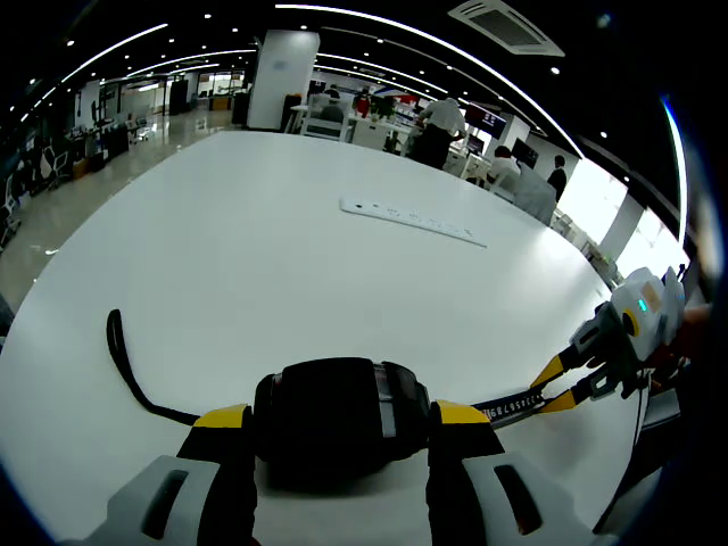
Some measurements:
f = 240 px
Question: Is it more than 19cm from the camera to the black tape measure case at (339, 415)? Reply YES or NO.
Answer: NO

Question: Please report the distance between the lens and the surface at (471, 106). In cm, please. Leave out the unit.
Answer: 256.1

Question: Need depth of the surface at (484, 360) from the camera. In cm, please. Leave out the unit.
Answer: 22.2

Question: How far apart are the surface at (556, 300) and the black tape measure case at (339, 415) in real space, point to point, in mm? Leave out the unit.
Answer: 549

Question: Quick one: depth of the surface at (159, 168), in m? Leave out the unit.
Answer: 0.360

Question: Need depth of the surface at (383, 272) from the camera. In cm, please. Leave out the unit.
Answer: 28.1

